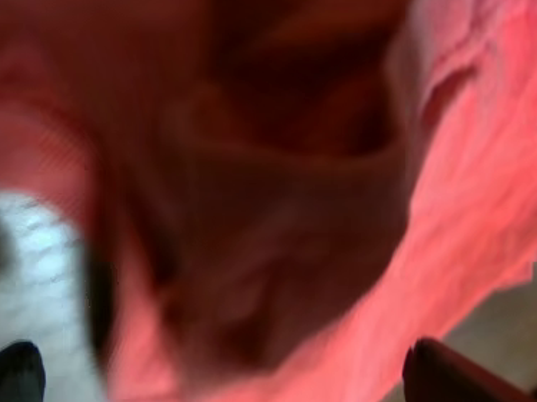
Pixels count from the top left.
Lining up with the orange fabric at pixel 219,90 — what's the left/right and up/down move for the gripper? Give it in centimeters. Number only. Count right and down as positive.
[0, -5]
Where along the depth axis is the orange fabric at pixel 219,90, counting from the camera? Give it in centimeters. Number only.
10
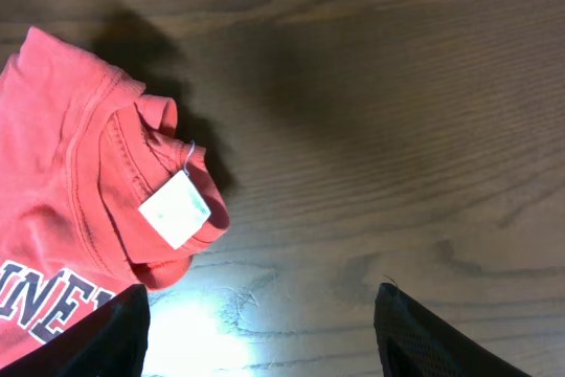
Lining up with the T-shirt at pixel 48,168 — what's the left/right and up/down move for the gripper? Give it in centimeters. Number only. Positive means right and down.
[-12, 0]
Where along the depth axis is the T-shirt at pixel 48,168, counting from the camera? Give it in centimeters. Number only.
19
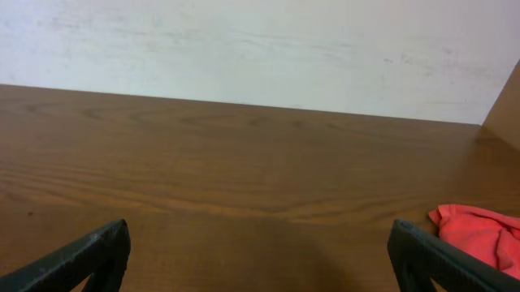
Where along the depth axis is the orange fabric at pixel 479,230, counting from the camera? Give it in centimeters. Number only.
31
